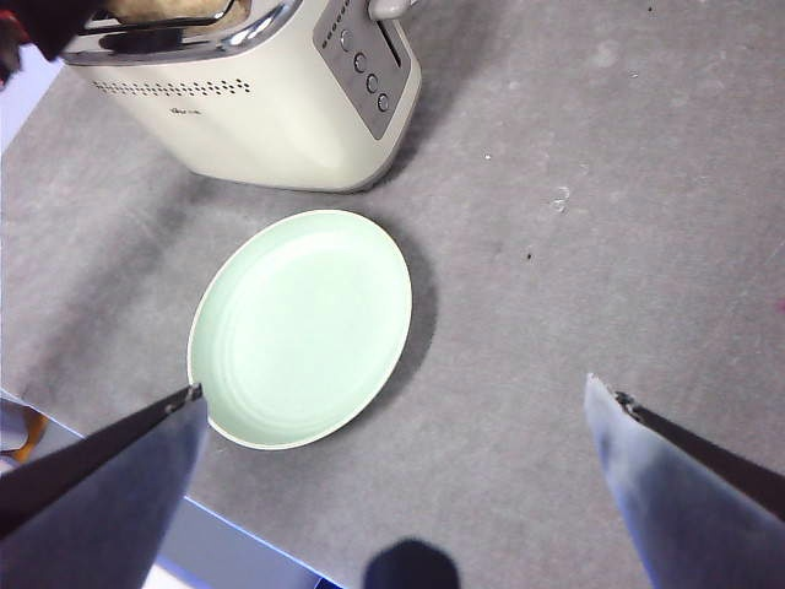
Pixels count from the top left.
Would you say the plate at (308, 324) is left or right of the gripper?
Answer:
left
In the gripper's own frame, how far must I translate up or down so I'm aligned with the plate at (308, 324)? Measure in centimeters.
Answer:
down by 11.4cm
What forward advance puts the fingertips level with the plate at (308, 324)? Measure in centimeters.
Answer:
about 29.4cm
